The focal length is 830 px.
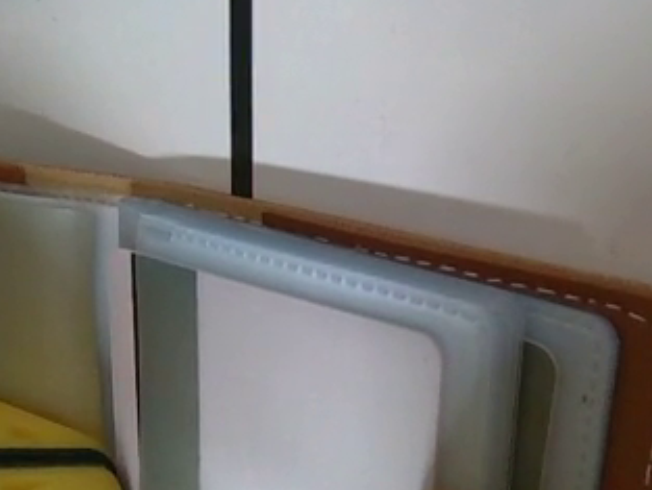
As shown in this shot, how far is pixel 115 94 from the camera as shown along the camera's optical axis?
0.127 m

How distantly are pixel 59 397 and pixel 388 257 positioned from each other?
0.206 feet

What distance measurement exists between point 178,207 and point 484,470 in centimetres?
5.4

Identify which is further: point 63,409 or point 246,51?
point 63,409

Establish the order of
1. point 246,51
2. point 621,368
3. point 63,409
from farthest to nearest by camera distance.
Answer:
point 63,409, point 246,51, point 621,368

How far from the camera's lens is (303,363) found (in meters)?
0.106

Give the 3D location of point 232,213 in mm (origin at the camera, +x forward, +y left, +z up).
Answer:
(116, 13, 4)

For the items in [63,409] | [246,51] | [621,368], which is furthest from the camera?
[63,409]

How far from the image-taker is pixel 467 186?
9.5 centimetres

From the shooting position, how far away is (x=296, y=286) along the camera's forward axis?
0.100m

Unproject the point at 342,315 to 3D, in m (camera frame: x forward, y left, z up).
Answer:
(0.100, -0.002, -0.009)

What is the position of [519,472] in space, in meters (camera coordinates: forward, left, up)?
(0.092, -0.022, -0.026)

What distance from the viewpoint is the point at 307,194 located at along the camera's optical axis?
0.109 meters

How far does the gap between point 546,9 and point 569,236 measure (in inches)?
0.97

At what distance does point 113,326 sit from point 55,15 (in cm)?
4.9

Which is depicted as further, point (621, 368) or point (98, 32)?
point (98, 32)

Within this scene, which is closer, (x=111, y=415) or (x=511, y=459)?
(x=511, y=459)

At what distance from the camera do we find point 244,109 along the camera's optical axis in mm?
113

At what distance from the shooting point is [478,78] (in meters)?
0.092

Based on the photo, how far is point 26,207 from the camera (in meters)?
0.129

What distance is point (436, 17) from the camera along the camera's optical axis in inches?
3.67

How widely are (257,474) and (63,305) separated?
0.040 metres
